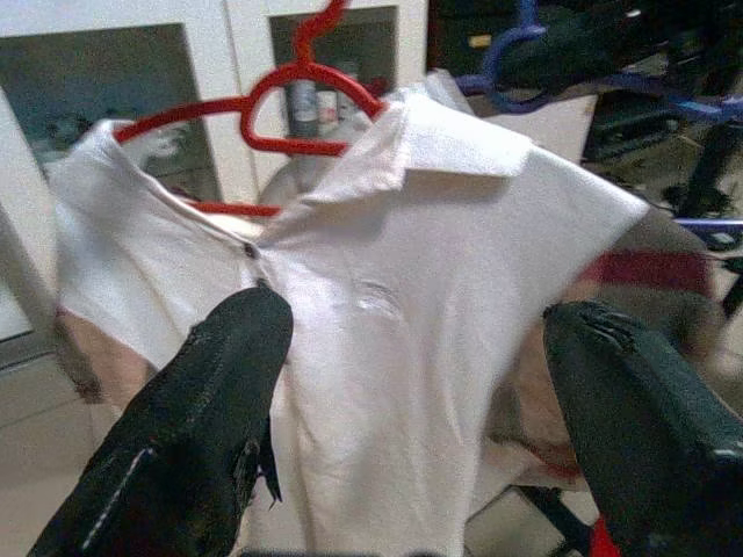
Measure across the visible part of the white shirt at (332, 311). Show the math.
Real span ≈ 29.5 cm
Edges: (65, 166), (489, 396)
Span in the image = √((489 − 65)² + (396 − 166)²) = 482 px
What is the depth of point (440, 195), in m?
0.237
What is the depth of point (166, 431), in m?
0.060
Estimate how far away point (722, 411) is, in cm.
6.3
